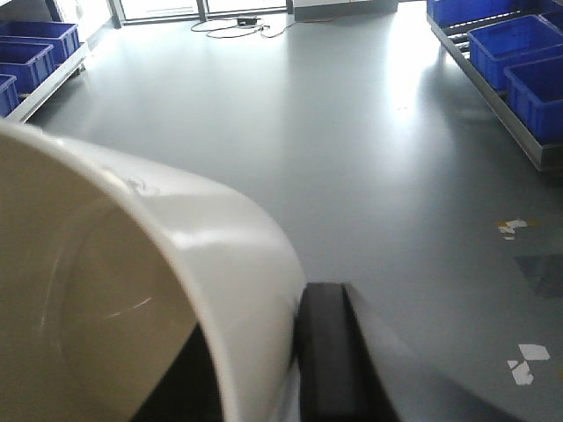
**Question:** What's the z-distance of the white bin at (176, 264) from the camera (mm)? Roughly is fine.
**Answer:** 71

**Question:** Please give distance of pixel (534, 238) from the white bin at (176, 264). Measure in mm. Roughly is fine.
**Answer:** 1639

**Question:** I'd like to know the distance between pixel (101, 251) and pixel (224, 164). Measure in mm. Roughly is fine.
**Answer:** 1917

**Question:** Guess how far pixel (370, 152) is from the lens. Measure in mm. Roughly is fine.
**Answer:** 2011

**Question:** How much farther away does pixel (537, 280) sit than pixel (28, 379) (mm)? Roughly is fine.
**Answer:** 1157

